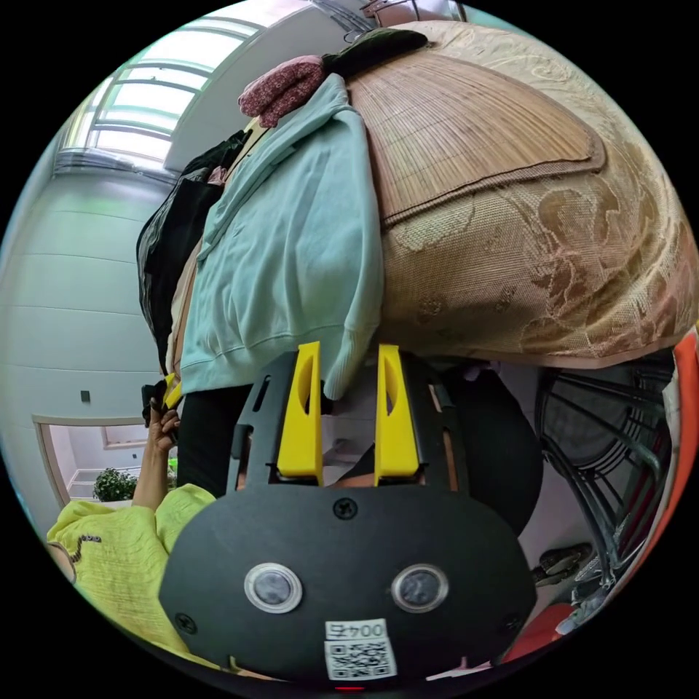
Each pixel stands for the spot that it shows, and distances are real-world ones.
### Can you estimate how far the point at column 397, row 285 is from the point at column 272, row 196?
28.6 cm.

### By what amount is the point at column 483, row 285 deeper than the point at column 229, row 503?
9.3 cm.

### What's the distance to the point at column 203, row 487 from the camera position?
29.5 cm.

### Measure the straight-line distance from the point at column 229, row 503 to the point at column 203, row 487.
42.8 cm.

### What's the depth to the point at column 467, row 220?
11.2 cm.

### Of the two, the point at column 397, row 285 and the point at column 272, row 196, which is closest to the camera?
The point at column 397, row 285.

